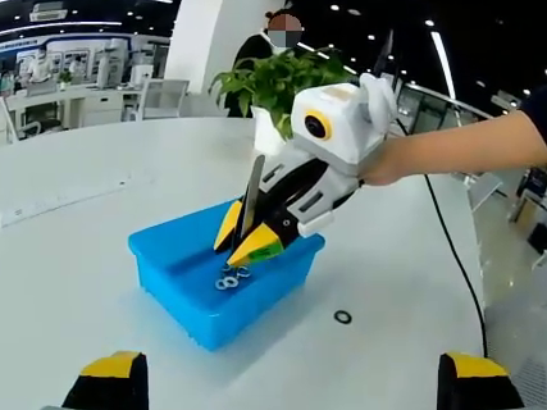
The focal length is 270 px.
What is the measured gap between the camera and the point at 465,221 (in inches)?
26.58

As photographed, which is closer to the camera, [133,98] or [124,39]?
[133,98]

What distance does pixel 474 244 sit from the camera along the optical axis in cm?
52.1

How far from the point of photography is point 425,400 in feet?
0.537

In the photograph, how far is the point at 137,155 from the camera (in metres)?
0.579

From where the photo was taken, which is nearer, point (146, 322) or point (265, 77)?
point (146, 322)

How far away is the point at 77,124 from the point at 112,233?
8.809ft

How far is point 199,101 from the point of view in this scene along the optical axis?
308.3 centimetres

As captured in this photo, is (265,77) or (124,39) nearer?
(265,77)

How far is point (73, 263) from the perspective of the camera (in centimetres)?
23.6

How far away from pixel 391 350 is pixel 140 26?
21.281 ft

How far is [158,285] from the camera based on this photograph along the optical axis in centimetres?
20.0

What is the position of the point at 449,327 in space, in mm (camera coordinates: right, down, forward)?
(215, 145, 255)

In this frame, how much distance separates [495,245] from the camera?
8.911 feet

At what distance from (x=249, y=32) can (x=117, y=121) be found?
1.998m

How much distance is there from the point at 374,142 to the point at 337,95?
51 millimetres

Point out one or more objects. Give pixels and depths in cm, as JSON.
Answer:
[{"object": "container", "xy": [238, 313], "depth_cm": 19.7}, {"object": "potted plant", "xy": [274, 73], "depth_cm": 65.4}]

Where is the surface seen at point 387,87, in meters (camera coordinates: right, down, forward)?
(0.089, -0.097, 0.190)
